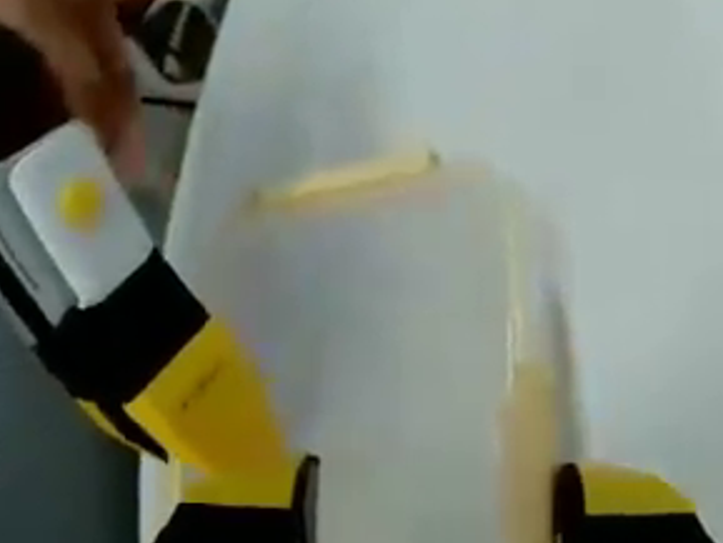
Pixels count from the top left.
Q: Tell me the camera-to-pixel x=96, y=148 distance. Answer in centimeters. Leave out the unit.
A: 8.6
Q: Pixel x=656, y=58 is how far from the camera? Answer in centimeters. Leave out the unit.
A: 18.9
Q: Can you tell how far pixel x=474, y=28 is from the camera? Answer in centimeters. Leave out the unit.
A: 24.0
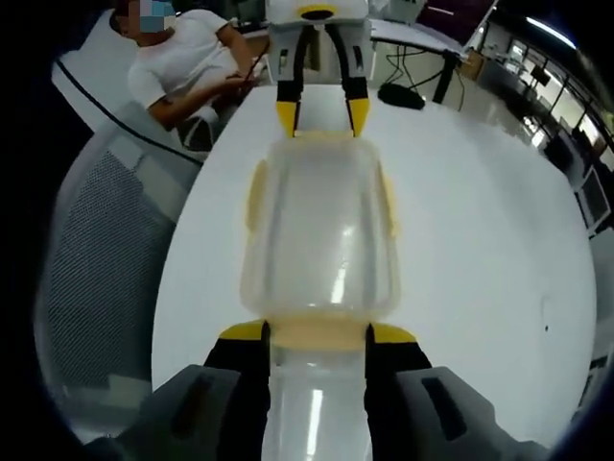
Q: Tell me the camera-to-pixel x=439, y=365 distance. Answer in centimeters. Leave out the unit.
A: 14.7
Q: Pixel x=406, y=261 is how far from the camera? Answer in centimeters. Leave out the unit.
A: 19.7
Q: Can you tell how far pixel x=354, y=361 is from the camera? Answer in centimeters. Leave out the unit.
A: 16.0
